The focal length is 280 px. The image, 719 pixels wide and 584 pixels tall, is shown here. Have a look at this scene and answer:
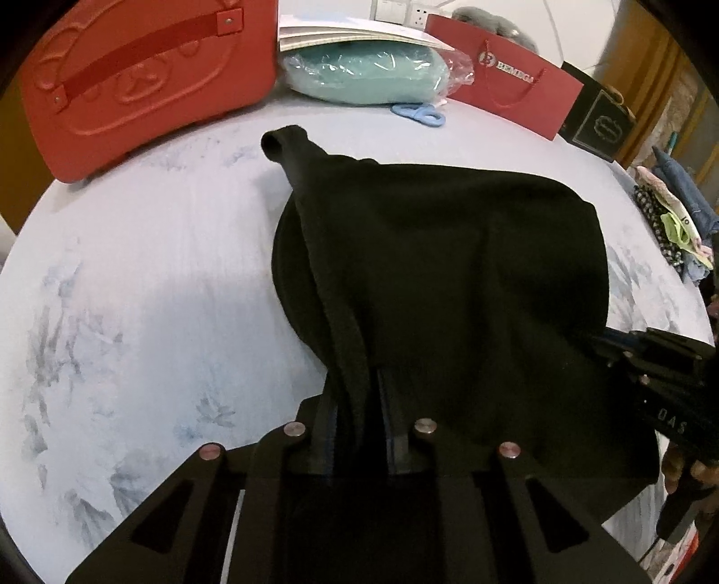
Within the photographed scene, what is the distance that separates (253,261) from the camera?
0.511 feet

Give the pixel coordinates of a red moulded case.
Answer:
(144,81)

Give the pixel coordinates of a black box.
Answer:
[597,126]

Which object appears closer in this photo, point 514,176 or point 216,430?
point 216,430

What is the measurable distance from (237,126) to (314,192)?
189 millimetres

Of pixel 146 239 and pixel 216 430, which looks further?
pixel 146 239

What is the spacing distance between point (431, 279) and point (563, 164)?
392 mm

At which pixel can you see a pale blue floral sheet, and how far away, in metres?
[134,292], 0.136 metres

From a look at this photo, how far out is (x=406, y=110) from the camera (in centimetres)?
27.2

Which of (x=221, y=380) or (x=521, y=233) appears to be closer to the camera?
(x=221, y=380)

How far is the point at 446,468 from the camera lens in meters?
0.058

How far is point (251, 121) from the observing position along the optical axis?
0.237 metres

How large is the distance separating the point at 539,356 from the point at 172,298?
219mm

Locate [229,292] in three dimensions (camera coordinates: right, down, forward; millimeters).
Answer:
(-71, -7, 145)

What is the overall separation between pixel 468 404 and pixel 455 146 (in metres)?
0.263

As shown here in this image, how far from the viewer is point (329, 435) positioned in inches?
2.87

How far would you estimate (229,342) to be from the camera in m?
0.132

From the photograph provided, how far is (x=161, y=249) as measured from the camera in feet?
0.501

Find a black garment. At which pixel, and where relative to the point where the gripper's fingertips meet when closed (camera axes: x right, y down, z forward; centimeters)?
[449,269], offset (5.3, -5.4, 1.8)

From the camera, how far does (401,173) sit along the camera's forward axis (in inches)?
6.43

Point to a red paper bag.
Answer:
[508, 76]

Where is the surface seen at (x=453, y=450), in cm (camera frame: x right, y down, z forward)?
(2.7, 4.0, 6.5)
